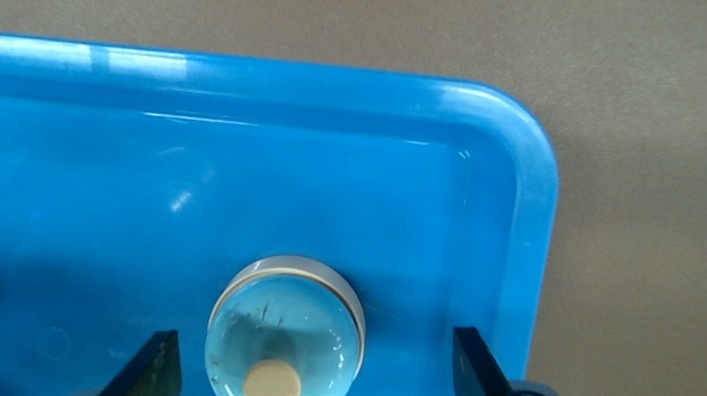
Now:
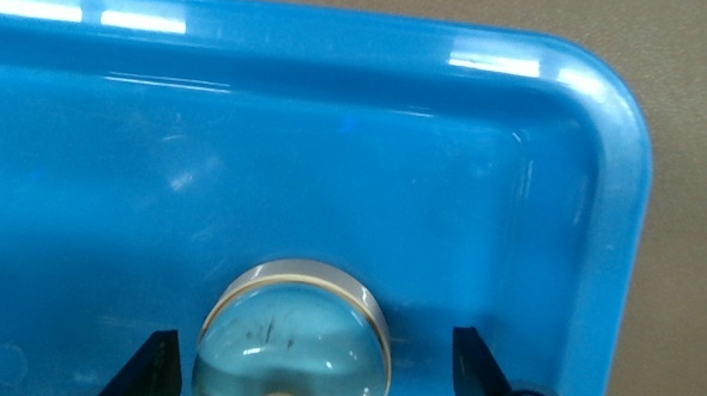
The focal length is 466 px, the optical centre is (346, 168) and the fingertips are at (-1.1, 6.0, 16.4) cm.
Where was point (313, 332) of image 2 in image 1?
[299, 313]
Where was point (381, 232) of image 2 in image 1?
[354, 232]
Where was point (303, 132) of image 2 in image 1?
[289, 153]
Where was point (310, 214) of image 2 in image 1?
[297, 219]
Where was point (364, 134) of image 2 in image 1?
[341, 155]
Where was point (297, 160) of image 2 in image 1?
[285, 176]
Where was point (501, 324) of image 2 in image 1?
[453, 304]
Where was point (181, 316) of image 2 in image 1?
[195, 302]
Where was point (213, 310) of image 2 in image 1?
[222, 296]
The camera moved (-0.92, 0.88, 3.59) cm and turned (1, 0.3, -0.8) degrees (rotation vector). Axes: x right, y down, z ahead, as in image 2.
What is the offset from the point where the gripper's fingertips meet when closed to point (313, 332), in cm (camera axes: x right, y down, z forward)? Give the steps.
In image 1: (299, 313)
Lens distortion: small
With the camera's turn undone = (299, 313) rotated by (-1, -0.3, 0.8) degrees = (294, 321)
Parallax in x = 294 − 313 = -19 px
Pixels from centre = 294 − 346 = -52 px
Depth = (focal length × move right − pixels from centre × move ahead) ÷ parallax = (466 × (-0.92) − (-52) × 3.59) ÷ (-19) = (-428.72 − (-186.68)) ÷ (-19) = -242.04 ÷ (-19) = 12.7 cm
Right of the camera = (x − centre x) × depth ÷ focal length = (313 − 346) × 12.7 ÷ 466 = -0.9 cm
Down from the camera = (y − centre y) × depth ÷ focal length = (332 − 168) × 12.7 ÷ 466 = 4.5 cm
Offset = (right, down, depth) − fingertips = (-0.9, 4.5, 12.7) − (-1.1, 6.0, 16.4) = (0.2, -1.5, -3.7) cm
Between the fingers? no
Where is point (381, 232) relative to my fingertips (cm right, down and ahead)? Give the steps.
In image 1: (354, 232)
Lens distortion: small
With the camera's turn undone = (354, 232) rotated by (-1, -0.3, 0.8) degrees = (351, 240)
Parallax in x = 351 − 381 = -30 px
Pixels from centre = 351 − 346 = 5 px
Depth = (focal length × move right − pixels from centre × move ahead) ÷ parallax = (466 × (-0.92) − 5 × 3.59) ÷ (-30) = (-428.72 − 17.95) ÷ (-30) = -446.67 ÷ (-30) = 14.9 cm
Right of the camera = (x − centre x) × depth ÷ focal length = (381 − 346) × 14.9 ÷ 466 = 1.1 cm
Down from the camera = (y − centre y) × depth ÷ focal length = (232 − 168) × 14.9 ÷ 466 = 2.0 cm
Offset = (right, down, depth) − fingertips = (1.1, 2.0, 14.9) − (-1.1, 6.0, 16.4) = (2.2, -4.0, -1.5) cm
Between the fingers? no
